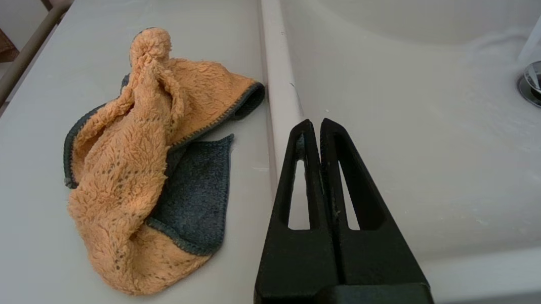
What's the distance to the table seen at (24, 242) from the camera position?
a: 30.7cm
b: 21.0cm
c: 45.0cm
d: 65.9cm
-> b
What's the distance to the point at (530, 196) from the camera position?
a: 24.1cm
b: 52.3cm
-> a
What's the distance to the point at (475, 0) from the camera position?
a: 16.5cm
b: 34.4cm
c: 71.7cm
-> b
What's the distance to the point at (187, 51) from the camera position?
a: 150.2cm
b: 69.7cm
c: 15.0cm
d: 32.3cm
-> d
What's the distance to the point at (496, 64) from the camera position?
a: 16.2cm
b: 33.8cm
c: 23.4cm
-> b
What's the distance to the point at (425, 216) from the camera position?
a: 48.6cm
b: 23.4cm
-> b
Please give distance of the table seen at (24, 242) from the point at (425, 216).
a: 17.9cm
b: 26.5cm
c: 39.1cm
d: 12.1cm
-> b
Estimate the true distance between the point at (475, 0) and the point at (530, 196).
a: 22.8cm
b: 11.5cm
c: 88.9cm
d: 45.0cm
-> a
